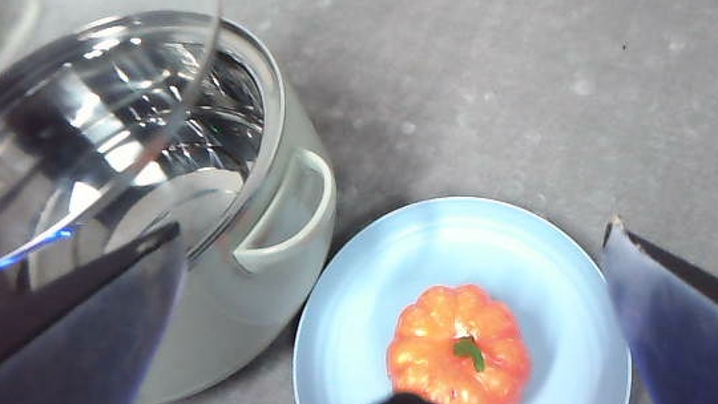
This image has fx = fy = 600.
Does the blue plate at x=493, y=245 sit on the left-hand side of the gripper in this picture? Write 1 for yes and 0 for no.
0

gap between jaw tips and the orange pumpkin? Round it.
21 cm.

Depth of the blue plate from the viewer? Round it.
41 cm.

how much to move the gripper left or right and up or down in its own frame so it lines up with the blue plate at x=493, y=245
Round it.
Right 7 cm, then down 15 cm.

